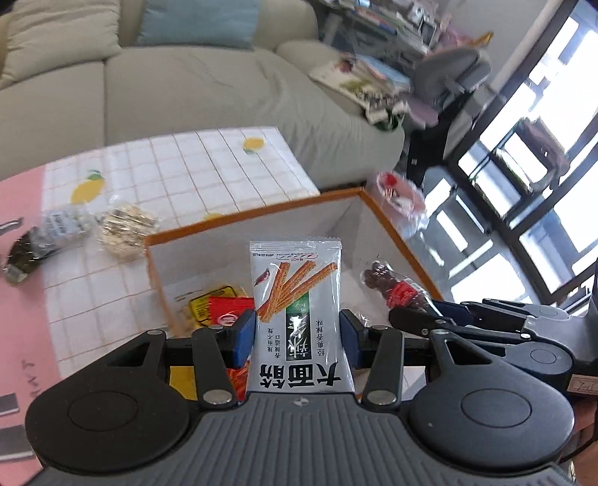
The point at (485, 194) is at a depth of 165 cm.
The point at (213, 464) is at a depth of 4 cm.
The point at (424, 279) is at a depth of 33 cm.
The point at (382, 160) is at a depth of 99 cm.
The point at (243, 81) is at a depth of 66 cm.
